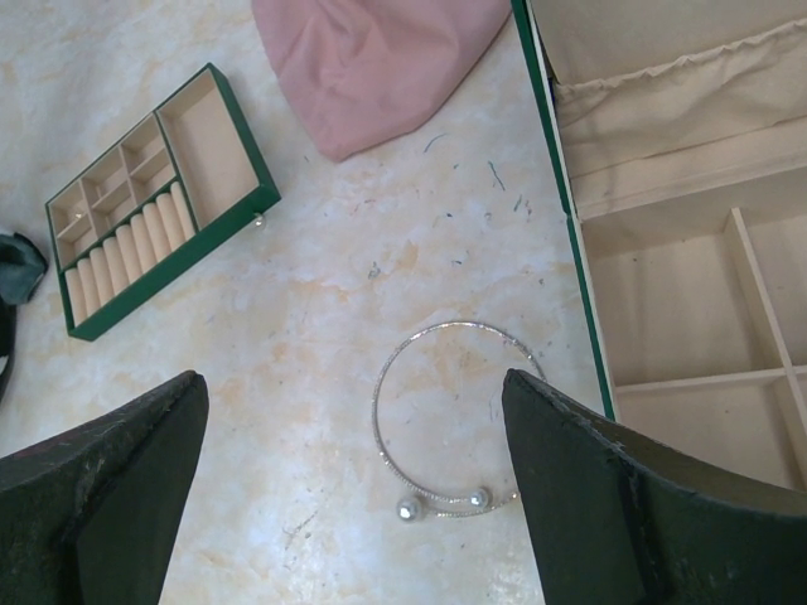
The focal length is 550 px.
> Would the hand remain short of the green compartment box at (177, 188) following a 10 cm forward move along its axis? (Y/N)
Y
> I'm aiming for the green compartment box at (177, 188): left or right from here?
left
